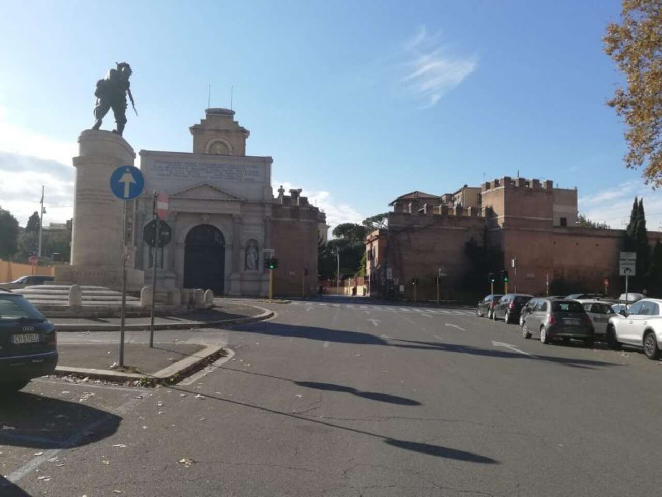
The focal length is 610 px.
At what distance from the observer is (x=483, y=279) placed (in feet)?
236

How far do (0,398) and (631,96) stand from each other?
16.8 metres

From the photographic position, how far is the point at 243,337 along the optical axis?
60.0ft

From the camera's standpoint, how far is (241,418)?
24.9ft

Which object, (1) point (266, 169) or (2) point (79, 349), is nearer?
(2) point (79, 349)

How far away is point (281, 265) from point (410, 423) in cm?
6119

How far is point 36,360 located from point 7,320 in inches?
24.8

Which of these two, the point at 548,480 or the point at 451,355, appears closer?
the point at 548,480

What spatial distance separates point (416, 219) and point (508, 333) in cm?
5051

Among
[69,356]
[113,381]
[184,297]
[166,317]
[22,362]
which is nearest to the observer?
[22,362]

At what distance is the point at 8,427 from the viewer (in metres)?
6.68

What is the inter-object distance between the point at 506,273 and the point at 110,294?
33.9 meters

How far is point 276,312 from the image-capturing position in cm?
3262

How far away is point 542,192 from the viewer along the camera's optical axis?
241ft

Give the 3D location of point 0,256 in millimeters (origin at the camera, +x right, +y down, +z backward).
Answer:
(-42076, 1021, -78188)

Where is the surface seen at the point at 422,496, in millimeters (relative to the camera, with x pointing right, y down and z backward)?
(732, 1989, -4922)

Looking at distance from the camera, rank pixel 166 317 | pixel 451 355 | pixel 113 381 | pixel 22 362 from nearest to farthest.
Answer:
pixel 22 362 → pixel 113 381 → pixel 451 355 → pixel 166 317

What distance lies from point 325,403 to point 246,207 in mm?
55881

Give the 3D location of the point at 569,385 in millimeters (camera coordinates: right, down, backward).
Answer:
(4184, 2412, -10781)

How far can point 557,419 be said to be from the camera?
7.95m

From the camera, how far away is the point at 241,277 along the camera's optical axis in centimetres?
6153

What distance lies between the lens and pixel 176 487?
5.02 meters

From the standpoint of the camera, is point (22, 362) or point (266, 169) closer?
point (22, 362)
